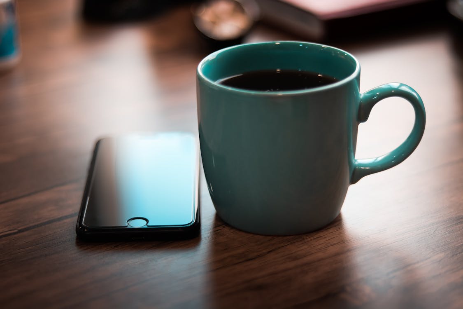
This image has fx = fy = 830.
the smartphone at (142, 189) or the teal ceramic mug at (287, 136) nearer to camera The teal ceramic mug is the nearer one.
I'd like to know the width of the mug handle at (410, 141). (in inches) Best guess: 1.4 inches.
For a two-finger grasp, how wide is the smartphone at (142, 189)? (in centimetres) Probably around 6.5 centimetres.
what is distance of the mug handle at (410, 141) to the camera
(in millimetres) It's roughly 447 millimetres from the lens.
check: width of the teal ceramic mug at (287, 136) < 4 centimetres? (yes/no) No.
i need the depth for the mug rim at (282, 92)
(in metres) It's roughly 0.405 metres from the lens.
